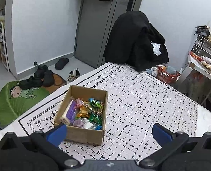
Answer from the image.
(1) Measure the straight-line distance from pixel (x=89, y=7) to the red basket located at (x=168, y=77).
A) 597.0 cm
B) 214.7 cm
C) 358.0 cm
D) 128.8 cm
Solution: D) 128.8 cm
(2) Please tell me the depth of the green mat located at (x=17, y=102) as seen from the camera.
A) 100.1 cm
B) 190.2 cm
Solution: A) 100.1 cm
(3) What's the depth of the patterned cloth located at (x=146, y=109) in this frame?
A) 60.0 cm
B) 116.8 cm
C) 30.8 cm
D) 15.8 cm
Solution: A) 60.0 cm
